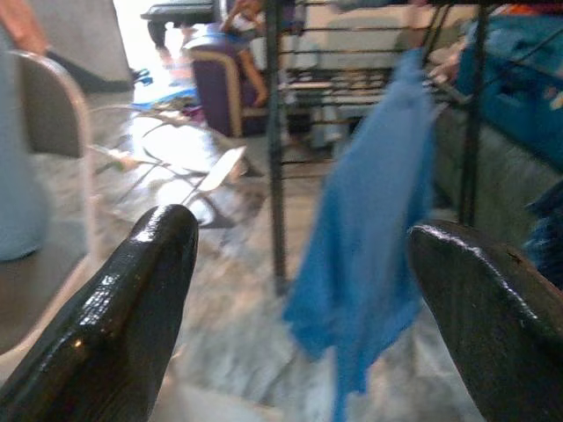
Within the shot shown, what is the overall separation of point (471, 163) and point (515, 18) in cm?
43.1

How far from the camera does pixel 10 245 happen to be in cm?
63.5

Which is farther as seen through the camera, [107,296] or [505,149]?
[505,149]

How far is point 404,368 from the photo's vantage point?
899 mm

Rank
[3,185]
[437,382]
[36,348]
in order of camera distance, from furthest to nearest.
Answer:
[437,382] > [3,185] > [36,348]

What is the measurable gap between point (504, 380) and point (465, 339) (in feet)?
0.038

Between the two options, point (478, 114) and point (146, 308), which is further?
point (478, 114)

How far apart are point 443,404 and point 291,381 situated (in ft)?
1.188

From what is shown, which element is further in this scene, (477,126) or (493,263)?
(477,126)

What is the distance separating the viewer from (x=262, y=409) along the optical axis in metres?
0.817

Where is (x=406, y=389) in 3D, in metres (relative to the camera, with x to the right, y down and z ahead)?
(0.298, 0.437, 0.857)

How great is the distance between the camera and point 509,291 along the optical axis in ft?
0.210

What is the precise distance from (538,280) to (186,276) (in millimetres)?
78

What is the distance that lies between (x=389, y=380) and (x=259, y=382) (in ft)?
1.049

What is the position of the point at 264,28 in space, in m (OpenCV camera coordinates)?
(-0.049, -0.456, 0.889)

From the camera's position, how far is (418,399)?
84.0 centimetres

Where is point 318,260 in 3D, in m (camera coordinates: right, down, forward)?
(0.031, 0.046, 0.324)

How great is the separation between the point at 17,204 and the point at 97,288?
691mm

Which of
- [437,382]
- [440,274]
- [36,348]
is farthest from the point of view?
[437,382]

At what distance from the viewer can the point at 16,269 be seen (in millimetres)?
633

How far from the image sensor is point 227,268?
1166 millimetres

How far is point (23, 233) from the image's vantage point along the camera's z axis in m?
0.633

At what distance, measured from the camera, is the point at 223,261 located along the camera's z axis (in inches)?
46.79
